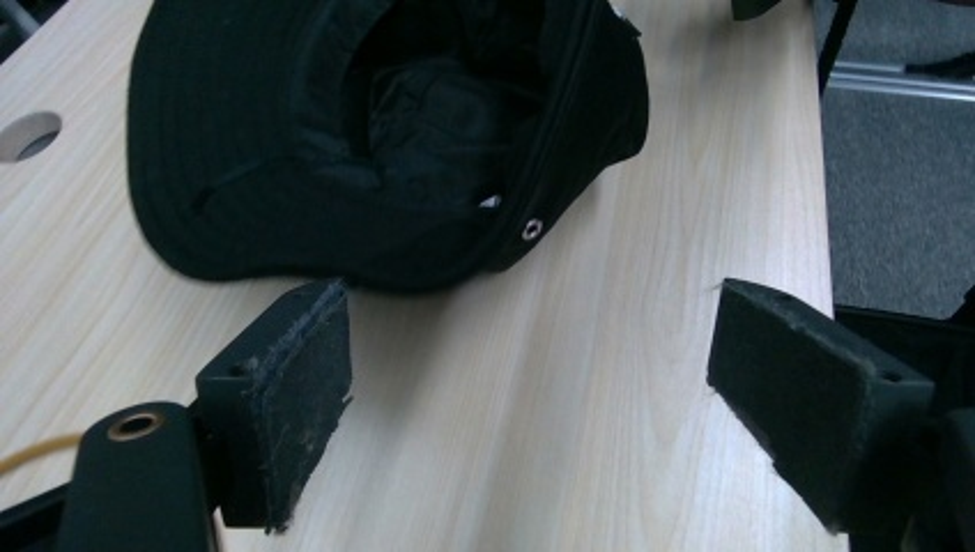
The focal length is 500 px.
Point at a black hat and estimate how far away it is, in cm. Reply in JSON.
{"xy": [373, 136], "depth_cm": 30.4}
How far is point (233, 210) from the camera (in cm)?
19.6
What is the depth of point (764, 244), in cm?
25.4
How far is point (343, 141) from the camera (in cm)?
24.7
